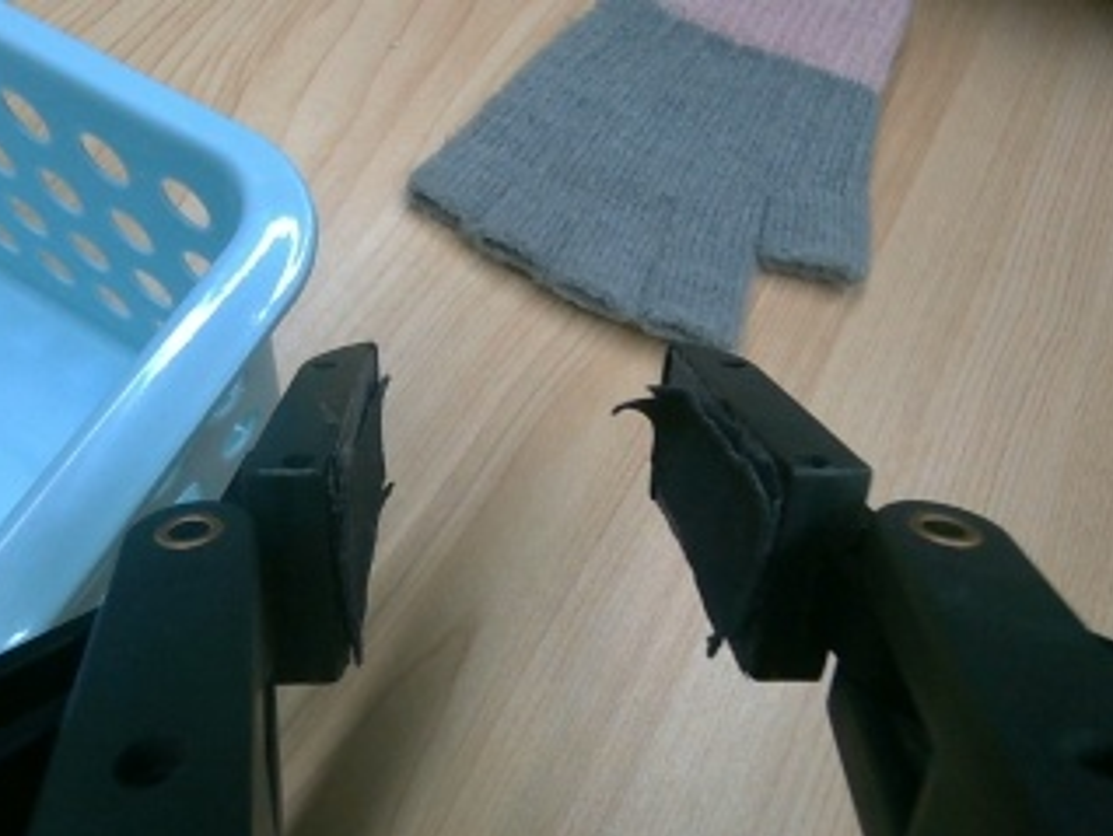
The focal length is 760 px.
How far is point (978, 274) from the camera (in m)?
0.209
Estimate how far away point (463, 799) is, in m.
0.141
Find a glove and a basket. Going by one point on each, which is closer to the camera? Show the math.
Glove: pixel (680, 180), depth ≈ 21.0 cm
Basket: pixel (236, 194), depth ≈ 9.6 cm
Compare the depths: 9.6 < 21.0
Answer: basket
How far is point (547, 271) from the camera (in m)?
0.189
